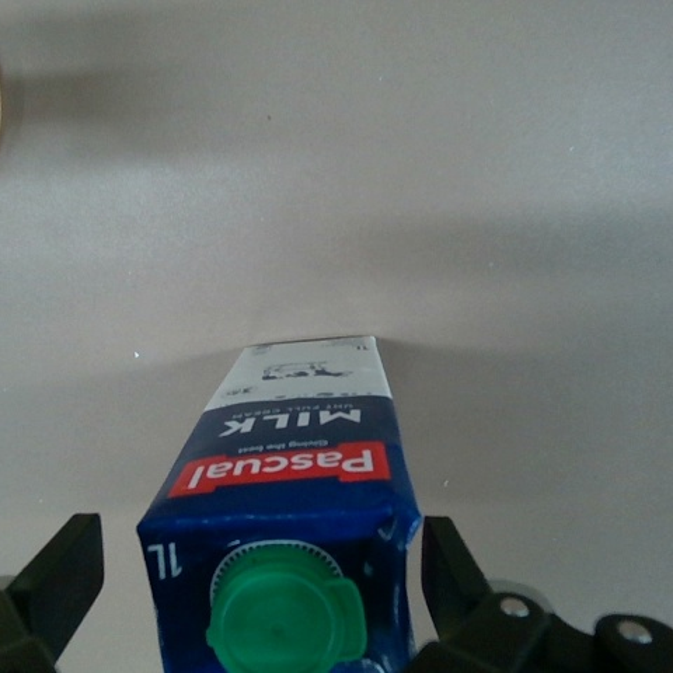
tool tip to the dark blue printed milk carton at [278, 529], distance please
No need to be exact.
2 in
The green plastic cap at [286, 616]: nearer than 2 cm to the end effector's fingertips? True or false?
False
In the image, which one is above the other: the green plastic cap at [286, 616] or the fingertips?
The fingertips
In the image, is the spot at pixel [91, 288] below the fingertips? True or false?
False
